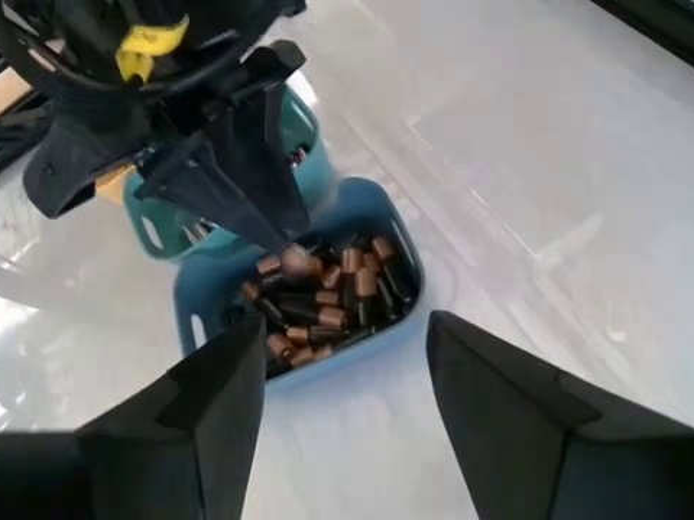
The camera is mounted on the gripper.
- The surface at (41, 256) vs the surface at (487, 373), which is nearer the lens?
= surface at (487, 373)
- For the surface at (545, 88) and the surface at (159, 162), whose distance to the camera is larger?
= surface at (545, 88)
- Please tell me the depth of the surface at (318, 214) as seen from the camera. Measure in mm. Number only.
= 326
